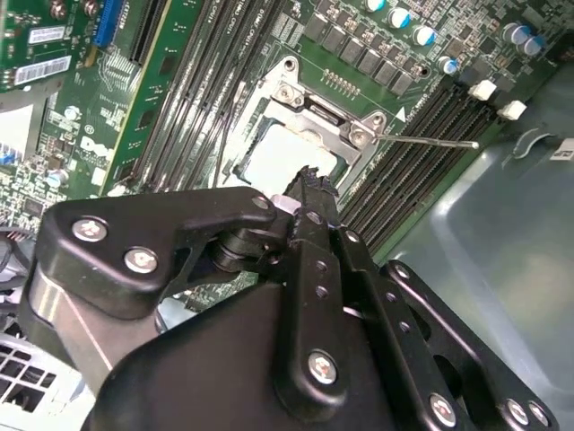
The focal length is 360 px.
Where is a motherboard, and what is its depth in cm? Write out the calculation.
Position in the image: (184, 94)
Endpoints: (36, 130), (500, 130)
Span in pixels = 500 − 36 = 464 px
True span ≈ 26.2 cm
Depth = focal length × true span / span in pixels = 360 × 26.2 / 464 = 20.3 cm
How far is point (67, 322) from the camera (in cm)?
6.6
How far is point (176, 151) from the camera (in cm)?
20.5
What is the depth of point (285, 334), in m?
0.069
